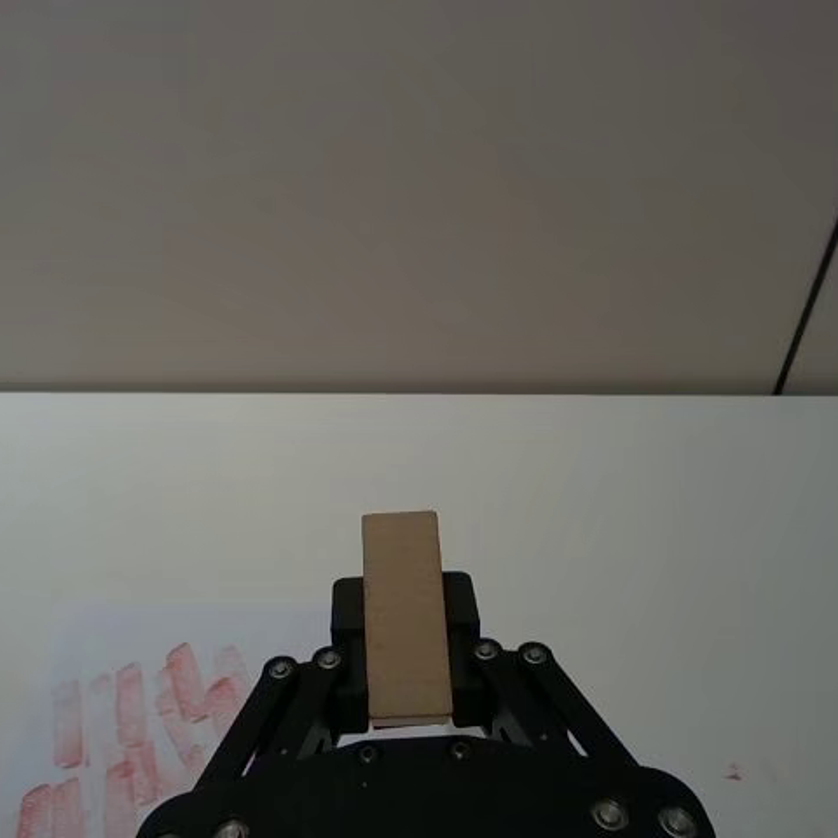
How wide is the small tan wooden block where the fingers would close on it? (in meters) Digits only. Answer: 0.017
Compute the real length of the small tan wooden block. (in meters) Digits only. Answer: 0.046
